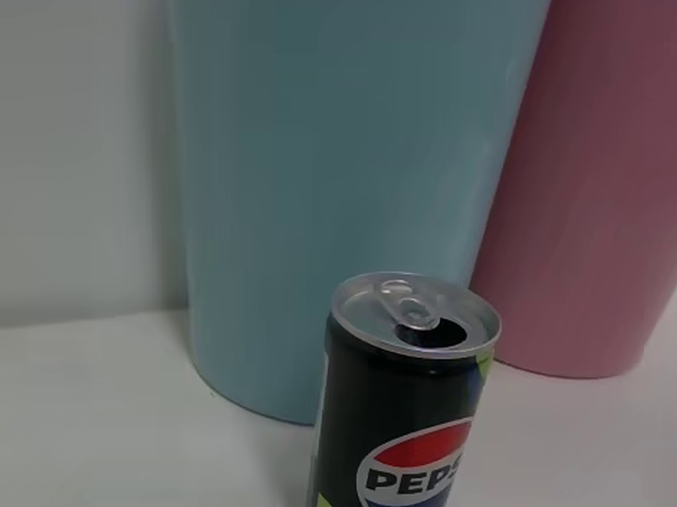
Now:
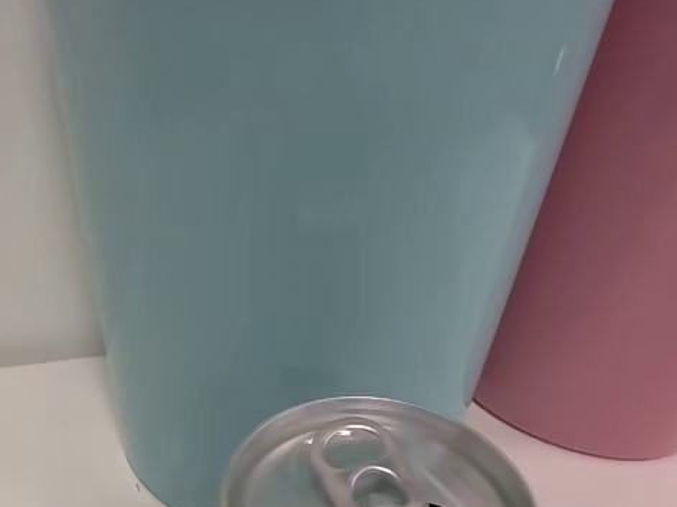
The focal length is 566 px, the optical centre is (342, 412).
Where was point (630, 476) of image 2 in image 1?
[580, 394]
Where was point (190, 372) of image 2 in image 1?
[270, 291]
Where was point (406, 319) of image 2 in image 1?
[416, 251]
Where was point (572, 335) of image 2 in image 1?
[533, 283]
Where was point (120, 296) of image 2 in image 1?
[219, 241]
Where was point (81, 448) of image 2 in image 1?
[168, 369]
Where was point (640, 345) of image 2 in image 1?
[581, 288]
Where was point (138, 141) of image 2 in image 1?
[251, 132]
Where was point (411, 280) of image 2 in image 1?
[420, 223]
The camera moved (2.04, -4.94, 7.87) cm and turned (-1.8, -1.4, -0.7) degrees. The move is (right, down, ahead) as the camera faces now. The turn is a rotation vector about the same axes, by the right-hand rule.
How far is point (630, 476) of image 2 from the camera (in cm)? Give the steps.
In image 1: (580, 394)
Lens distortion: small
Without the rotation = (580, 394) rotated by (1.8, 1.4, 0.7) degrees = (597, 379)
Parallax in y = 379 - 476 = -97 px
Pixels from centre = 379 - 412 = -33 px
Depth = (focal length * move down - pixels from centre * move ahead) / parallax = (566 * (-4.94) - (-33) * 7.87) / (-97) = (-2796.04 - (-259.71)) / (-97) = -2536.33 / (-97) = 26.1 cm
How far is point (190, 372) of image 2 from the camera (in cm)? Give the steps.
In image 1: (270, 291)
Lens distortion: small
Without the rotation = (270, 291) rotated by (1.8, 1.4, 0.7) degrees = (285, 272)
Parallax in y = 272 - 372 = -100 px
Pixels from centre = 272 - 412 = -140 px
Depth = (focal length * move down - pixels from centre * move ahead) / parallax = (566 * (-4.94) - (-140) * 7.87) / (-100) = (-2796.04 - (-1101.8)) / (-100) = -1694.24 / (-100) = 16.9 cm
